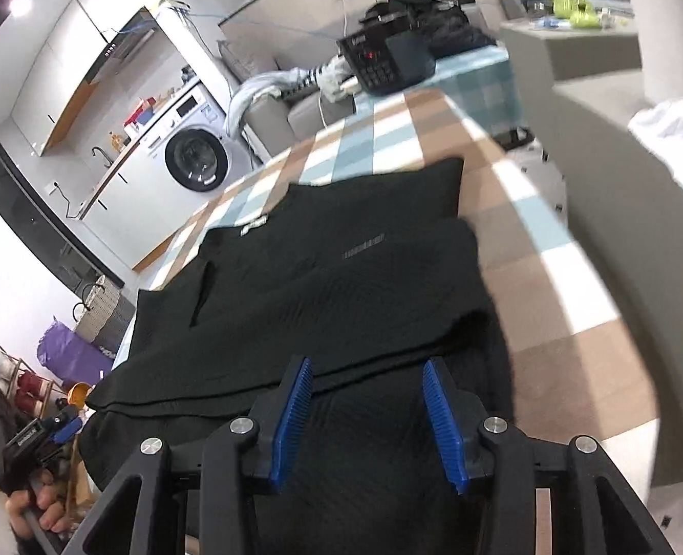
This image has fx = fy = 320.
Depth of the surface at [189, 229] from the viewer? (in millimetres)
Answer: 641 millimetres.
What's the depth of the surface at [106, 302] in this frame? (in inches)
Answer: 48.9 inches.
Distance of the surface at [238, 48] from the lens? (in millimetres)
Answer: 1437 millimetres.
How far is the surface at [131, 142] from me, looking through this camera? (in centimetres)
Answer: 167.3 centimetres.
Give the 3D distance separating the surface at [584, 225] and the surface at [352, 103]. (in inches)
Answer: 52.7 inches.
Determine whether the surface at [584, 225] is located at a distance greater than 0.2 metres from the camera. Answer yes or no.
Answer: Yes.
